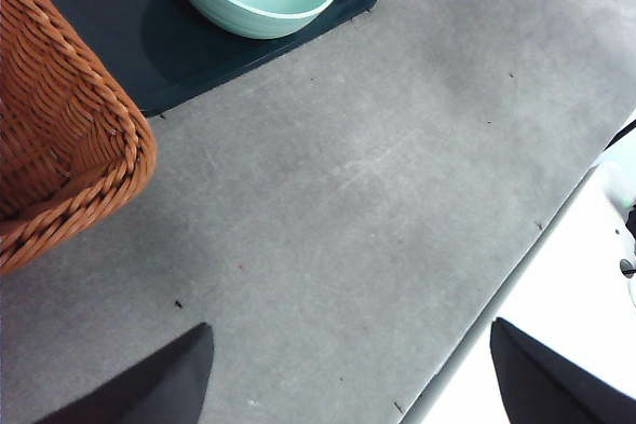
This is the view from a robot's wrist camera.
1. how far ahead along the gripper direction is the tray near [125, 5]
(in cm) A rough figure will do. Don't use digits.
Twenty-five centimetres
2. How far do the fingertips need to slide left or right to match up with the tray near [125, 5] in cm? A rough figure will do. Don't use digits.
Left by fifteen centimetres
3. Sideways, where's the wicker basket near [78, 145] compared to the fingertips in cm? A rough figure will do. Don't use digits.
Left by fifteen centimetres
